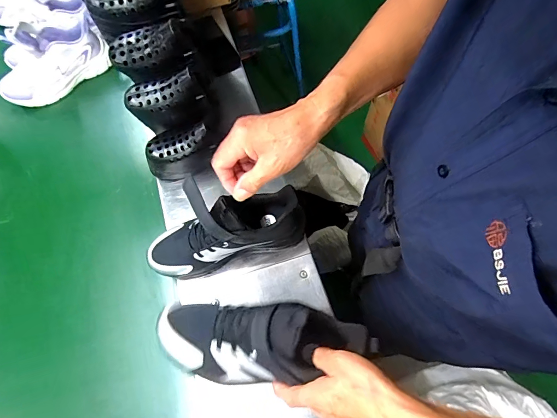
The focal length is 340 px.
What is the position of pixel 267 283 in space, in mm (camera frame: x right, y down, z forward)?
(-19, 124, 566)

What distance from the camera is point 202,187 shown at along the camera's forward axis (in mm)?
644

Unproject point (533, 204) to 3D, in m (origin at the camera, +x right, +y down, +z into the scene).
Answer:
(0.156, -0.003, 0.207)

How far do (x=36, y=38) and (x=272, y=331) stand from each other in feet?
2.563

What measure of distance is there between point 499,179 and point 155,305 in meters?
0.542

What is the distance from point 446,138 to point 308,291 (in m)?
0.356

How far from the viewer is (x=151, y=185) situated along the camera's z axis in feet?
2.237

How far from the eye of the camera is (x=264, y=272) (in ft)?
1.873

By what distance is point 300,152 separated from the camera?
35.8cm

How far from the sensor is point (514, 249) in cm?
22.0

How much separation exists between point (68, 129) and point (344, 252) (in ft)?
3.073

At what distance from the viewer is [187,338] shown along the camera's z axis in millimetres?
419

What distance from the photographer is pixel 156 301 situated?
0.588 metres

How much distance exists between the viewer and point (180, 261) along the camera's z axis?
1.751 feet

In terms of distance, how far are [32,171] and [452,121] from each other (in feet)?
2.517

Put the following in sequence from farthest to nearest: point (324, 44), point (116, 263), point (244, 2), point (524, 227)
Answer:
point (324, 44) → point (244, 2) → point (116, 263) → point (524, 227)

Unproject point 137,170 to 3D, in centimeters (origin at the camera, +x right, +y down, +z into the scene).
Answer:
(-29.3, -7.9, 70.1)

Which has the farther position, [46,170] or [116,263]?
[46,170]

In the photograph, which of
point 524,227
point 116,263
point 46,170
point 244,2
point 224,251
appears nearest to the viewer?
point 524,227

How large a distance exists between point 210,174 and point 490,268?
1.697 ft

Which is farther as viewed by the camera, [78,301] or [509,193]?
[78,301]

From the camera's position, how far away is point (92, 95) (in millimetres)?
784
